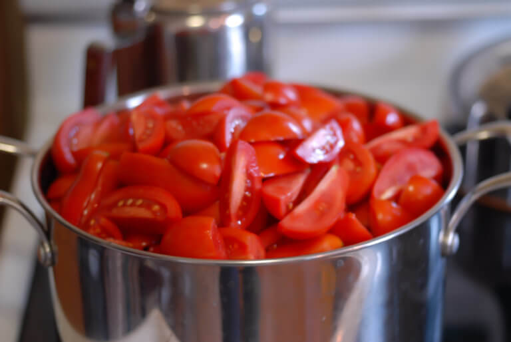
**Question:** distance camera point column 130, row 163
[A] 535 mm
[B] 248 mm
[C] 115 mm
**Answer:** A

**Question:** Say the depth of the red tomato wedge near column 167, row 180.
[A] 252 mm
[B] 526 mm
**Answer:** B

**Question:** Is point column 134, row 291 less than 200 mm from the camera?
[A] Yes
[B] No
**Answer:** B

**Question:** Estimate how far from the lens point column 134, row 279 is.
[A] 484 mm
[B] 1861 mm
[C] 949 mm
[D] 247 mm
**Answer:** A

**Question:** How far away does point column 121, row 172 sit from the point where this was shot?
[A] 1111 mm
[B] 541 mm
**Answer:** B

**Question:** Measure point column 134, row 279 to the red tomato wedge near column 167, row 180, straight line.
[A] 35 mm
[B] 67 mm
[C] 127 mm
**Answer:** B

